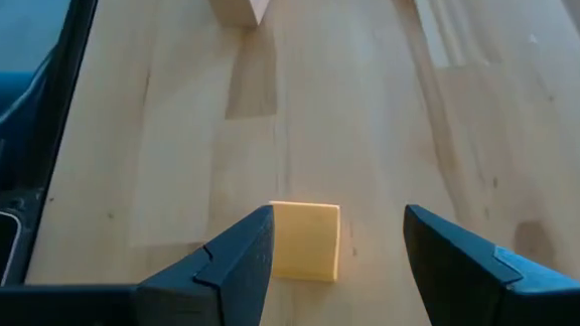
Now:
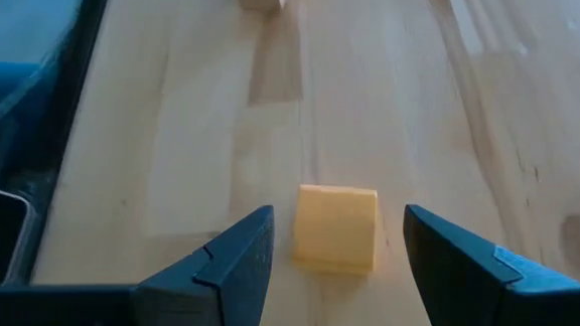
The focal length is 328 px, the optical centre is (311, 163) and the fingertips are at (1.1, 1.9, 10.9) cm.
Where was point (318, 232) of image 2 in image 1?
[285, 245]
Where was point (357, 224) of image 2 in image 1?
[322, 236]
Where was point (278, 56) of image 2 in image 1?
[255, 72]
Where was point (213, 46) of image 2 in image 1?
[193, 63]
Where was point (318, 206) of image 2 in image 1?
[288, 219]
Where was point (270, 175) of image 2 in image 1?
[246, 188]
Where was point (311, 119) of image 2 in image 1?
[285, 132]
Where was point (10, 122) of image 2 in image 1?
out of view
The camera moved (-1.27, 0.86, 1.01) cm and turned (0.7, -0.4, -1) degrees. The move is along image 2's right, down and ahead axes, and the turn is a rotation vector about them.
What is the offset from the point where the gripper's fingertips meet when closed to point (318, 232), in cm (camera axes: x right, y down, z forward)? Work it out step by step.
In image 1: (285, 245)
Lens distortion: small
With the camera's turn undone = (285, 245) rotated by (-0.7, 0.4, 1) degrees = (286, 249)
Disparity in x = 286 - 318 = -32 px
Pixels from centre = 286 - 311 = -25 px
Depth = (focal length * move right - pixels from centre * move ahead) / disparity = (328 * (-1.27) - (-25) * 1.01) / (-32) = (-416.56 - (-25.25)) / (-32) = -391.31 / (-32) = 12.2 cm
Right of the camera = (x - centre x) * depth / focal length = (318 - 311) * 12.2 / 328 = 0.3 cm
Down from the camera = (y - centre y) * depth / focal length = (232 - 163) * 12.2 / 328 = 2.6 cm
Offset = (right, down, depth) - fingertips = (0.3, 2.6, 12.2) - (1.1, 1.9, 10.9) = (-0.8, 0.7, 1.3) cm
Between the fingers? maybe
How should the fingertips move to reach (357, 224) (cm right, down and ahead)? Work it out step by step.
In image 1: (322, 236)
Lens distortion: small
With the camera's turn undone = (322, 236) rotated by (-0.7, 0.4, 1) degrees = (323, 240)
Disparity in x = 323 - 357 = -34 px
Pixels from centre = 323 - 311 = 12 px
Depth = (focal length * move right - pixels from centre * move ahead) / disparity = (328 * (-1.27) - 12 * 1.01) / (-34) = (-416.56 - 12.12) / (-34) = -428.68 / (-34) = 12.6 cm
Right of the camera = (x - centre x) * depth / focal length = (357 - 311) * 12.6 / 328 = 1.8 cm
Down from the camera = (y - centre y) * depth / focal length = (224 - 163) * 12.6 / 328 = 2.3 cm
Offset = (right, down, depth) - fingertips = (1.8, 2.3, 12.6) - (1.1, 1.9, 10.9) = (0.7, 0.4, 1.7) cm
Between the fingers? maybe
